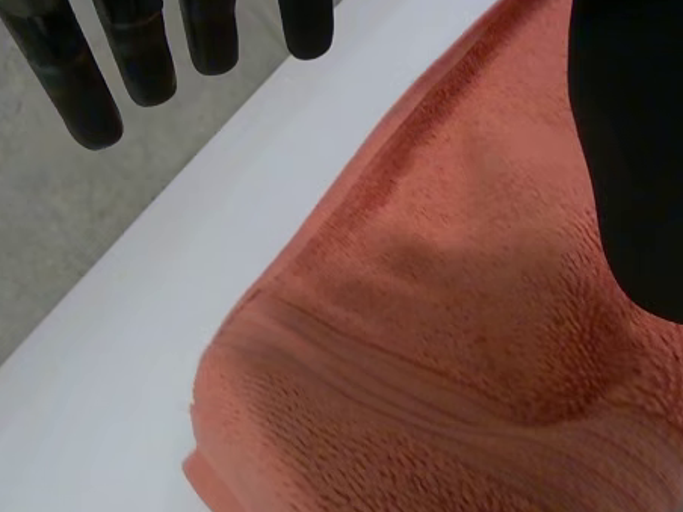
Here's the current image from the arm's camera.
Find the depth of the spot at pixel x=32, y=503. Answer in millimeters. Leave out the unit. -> 338
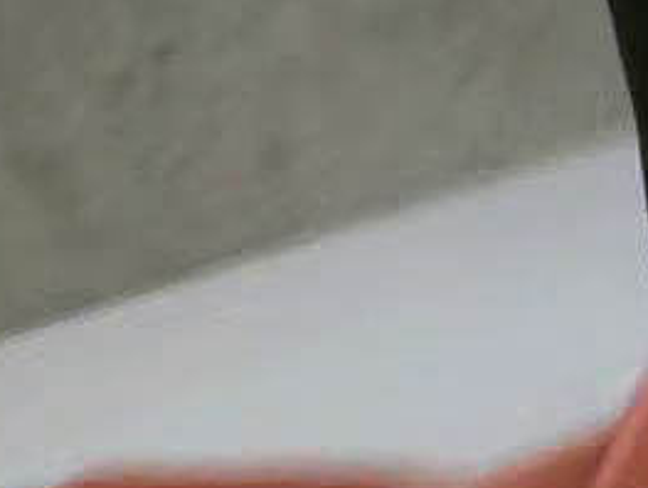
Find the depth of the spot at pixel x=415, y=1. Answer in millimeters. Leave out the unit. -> 788
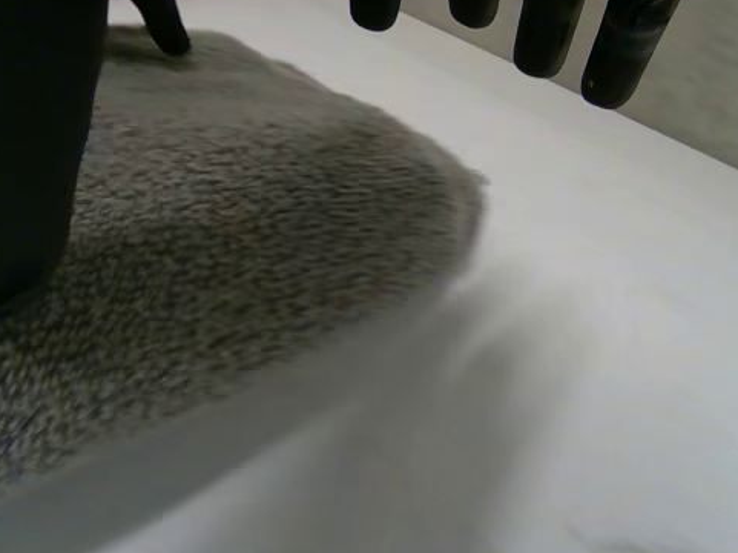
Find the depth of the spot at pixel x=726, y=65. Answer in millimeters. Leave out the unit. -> 550
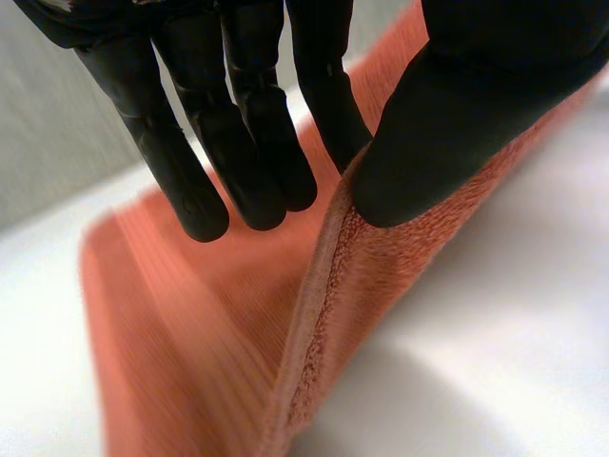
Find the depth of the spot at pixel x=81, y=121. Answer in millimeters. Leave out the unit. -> 573
